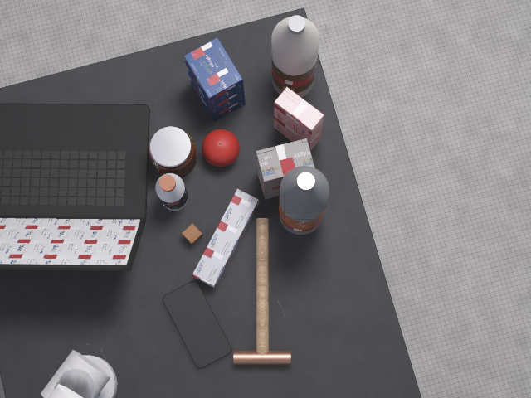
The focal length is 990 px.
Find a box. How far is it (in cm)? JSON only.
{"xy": [226, 238], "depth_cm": 192.6}
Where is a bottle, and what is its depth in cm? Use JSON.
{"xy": [294, 55], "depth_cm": 177.6}
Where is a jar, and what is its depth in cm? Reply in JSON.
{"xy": [172, 151], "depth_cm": 189.7}
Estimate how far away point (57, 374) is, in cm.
177.3
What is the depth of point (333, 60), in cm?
278.5
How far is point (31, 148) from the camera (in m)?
1.989
